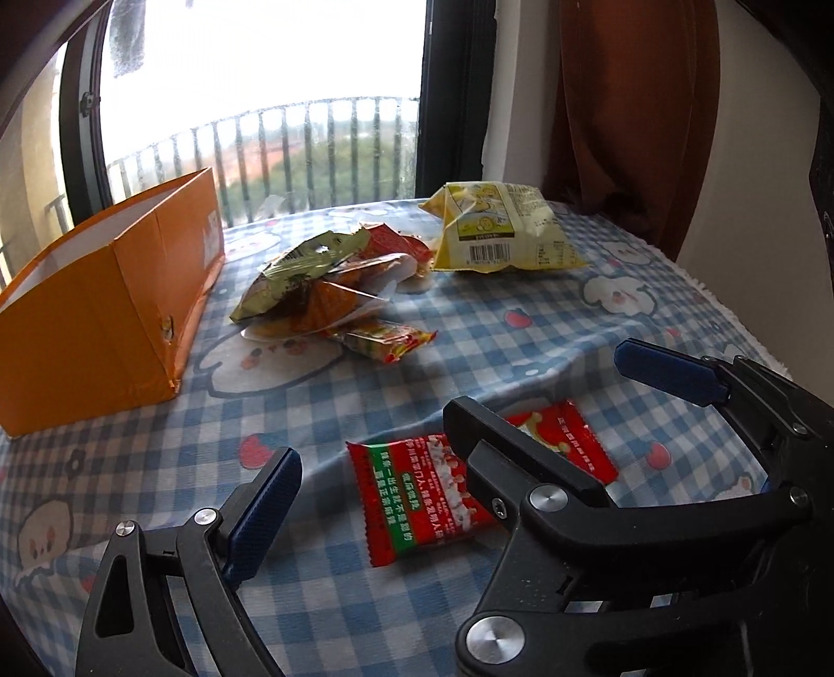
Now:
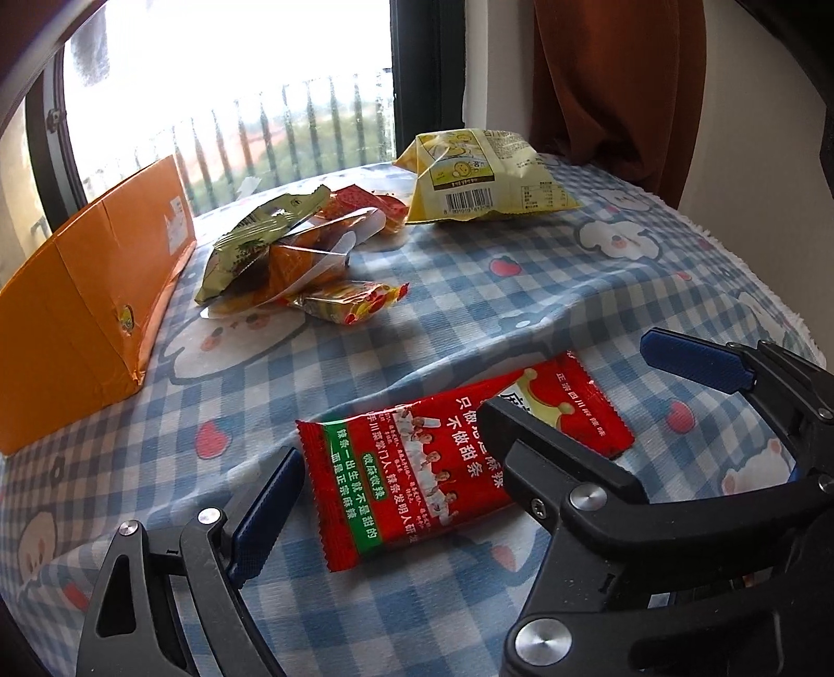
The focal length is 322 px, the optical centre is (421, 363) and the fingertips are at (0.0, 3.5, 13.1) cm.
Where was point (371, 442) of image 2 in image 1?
[409, 464]
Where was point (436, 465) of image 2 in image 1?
[461, 485]
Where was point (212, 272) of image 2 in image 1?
[254, 296]
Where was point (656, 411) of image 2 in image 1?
[638, 450]
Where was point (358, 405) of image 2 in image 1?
[398, 433]
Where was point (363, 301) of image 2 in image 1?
[401, 344]
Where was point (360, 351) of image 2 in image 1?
[393, 386]
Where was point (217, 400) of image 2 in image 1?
[259, 417]
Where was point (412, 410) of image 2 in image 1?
[442, 440]
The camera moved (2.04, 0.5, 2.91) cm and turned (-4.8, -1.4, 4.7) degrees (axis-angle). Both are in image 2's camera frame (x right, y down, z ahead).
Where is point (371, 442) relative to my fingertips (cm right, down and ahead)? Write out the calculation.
Same point in image 1: (409, 464)
Lens distortion: small
Without the rotation = (409, 464) rotated by (4.8, 1.4, -4.7) degrees = (424, 435)
Parallax in x = 424 - 371 = 53 px
Pixels from centre = 424 - 421 = 3 px
Depth = (focal length · move right - pixels from centre · move ahead) / parallax = (322 · 2.04 - 3 · 2.91) / 53 = (656.88 - 8.73) / 53 = 648.15 / 53 = 12.2 cm
Right of the camera = (x - centre x) · depth / focal length = (371 - 421) · 12.2 / 322 = -1.9 cm
Down from the camera = (y - centre y) · depth / focal length = (442 - 363) · 12.2 / 322 = 3.0 cm
From the fingertips = (right, down, depth) - fingertips = (-1.9, 3.0, 12.2) - (0.0, 3.5, 13.1) = (-1.9, -0.5, -0.9) cm
Would closing now pinch that exact spot? yes
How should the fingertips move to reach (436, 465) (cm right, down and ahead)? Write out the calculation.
Same point in image 1: (461, 485)
Lens distortion: too large to triangulate
Estimated depth ≈ 11.2 cm
Right of the camera ≈ 0.5 cm
Down from the camera ≈ 3.7 cm
From the fingertips = (right, down, depth) - fingertips = (0.5, 3.7, 11.2) - (0.0, 3.5, 13.1) = (0.5, 0.2, -1.9) cm
Would closing now pinch that exact spot? yes
